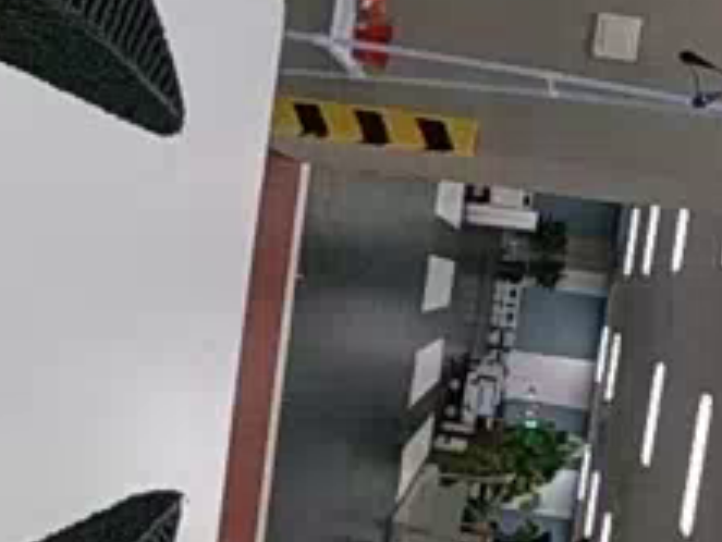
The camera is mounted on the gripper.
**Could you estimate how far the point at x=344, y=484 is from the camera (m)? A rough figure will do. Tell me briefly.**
Looking through the camera, the point at x=344, y=484 is about 4.76 metres away.

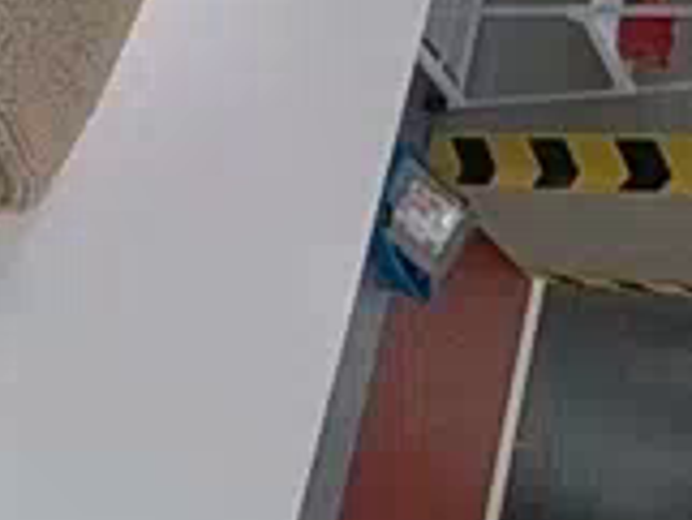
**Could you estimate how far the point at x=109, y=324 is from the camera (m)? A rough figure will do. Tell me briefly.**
Looking through the camera, the point at x=109, y=324 is about 0.29 metres away.

